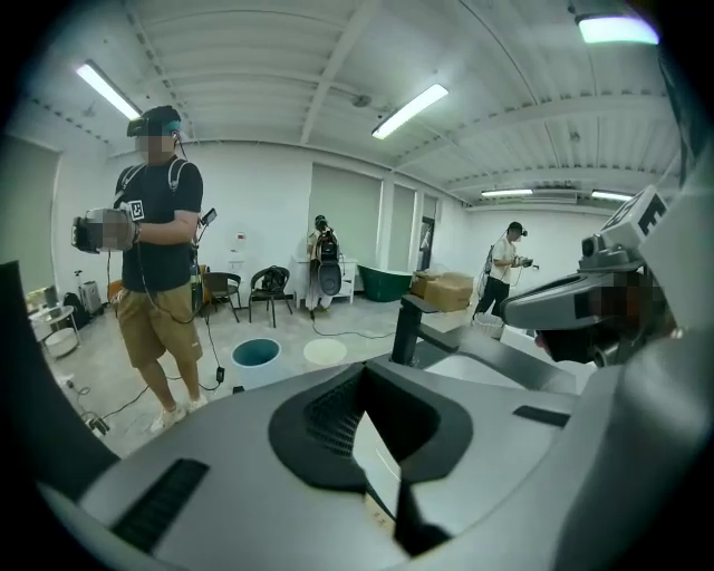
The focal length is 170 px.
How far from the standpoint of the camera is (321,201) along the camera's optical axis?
274.5 cm

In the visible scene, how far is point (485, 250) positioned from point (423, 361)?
5150mm

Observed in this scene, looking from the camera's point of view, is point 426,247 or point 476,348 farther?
point 426,247

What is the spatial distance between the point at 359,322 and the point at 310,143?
2845 millimetres

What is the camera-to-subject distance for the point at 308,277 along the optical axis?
90.86 inches

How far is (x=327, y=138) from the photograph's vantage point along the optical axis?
2.231 metres

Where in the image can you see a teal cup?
(256, 352)

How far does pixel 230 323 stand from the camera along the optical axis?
1734 mm

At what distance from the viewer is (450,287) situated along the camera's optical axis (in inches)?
103.28

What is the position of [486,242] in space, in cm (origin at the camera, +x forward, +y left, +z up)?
(401.5, -362.6, 112.9)

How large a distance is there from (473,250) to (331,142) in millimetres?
4602

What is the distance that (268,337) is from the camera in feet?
5.388

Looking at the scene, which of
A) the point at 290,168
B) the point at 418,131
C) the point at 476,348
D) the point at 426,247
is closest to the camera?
the point at 476,348

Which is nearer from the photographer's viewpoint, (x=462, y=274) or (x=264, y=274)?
(x=264, y=274)

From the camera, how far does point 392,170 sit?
296.7cm

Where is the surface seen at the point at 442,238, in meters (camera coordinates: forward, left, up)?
(4.078, -2.200, 1.167)

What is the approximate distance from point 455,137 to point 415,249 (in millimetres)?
2454

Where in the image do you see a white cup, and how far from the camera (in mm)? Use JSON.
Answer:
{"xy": [325, 352], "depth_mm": 292}

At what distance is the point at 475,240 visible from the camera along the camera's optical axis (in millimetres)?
4310
